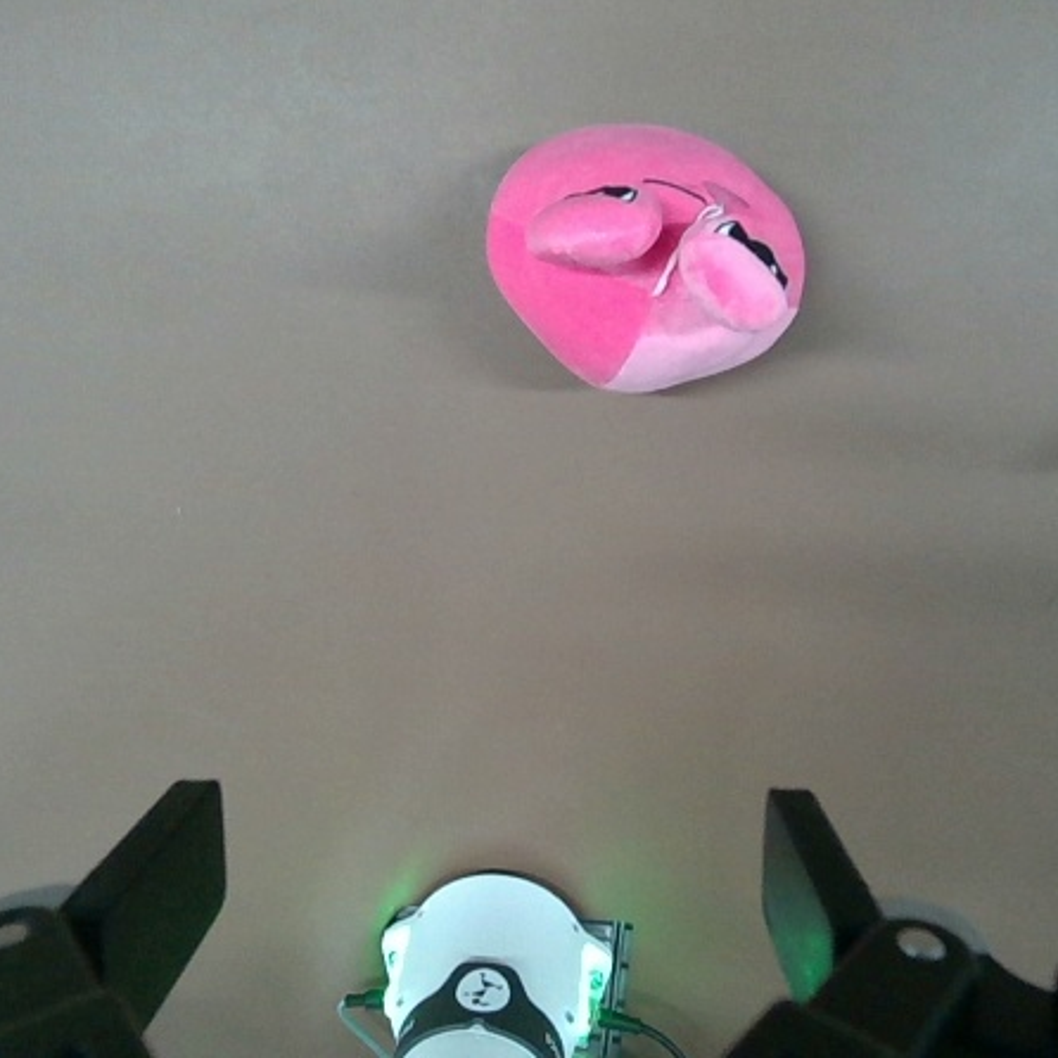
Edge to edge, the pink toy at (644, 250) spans 16 cm.
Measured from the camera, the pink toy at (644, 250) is 41 cm away.
